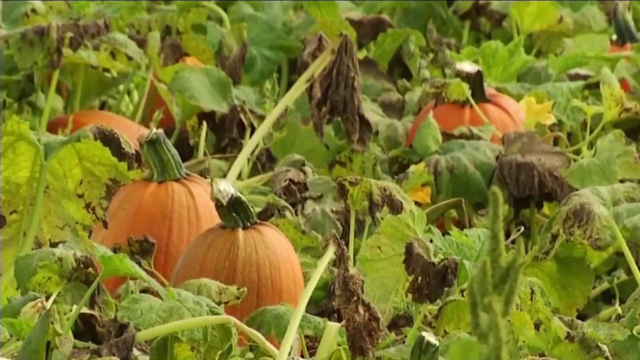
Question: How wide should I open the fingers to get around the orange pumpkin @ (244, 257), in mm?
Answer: 263 millimetres.

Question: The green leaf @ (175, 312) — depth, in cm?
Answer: 344 centimetres.

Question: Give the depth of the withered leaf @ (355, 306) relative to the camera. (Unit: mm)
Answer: 3437 millimetres.

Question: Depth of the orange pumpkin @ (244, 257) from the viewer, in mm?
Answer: 3912 millimetres.

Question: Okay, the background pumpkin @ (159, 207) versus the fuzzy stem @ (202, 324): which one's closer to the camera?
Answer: The fuzzy stem.

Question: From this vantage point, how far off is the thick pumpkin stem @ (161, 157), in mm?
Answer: 4227 millimetres.

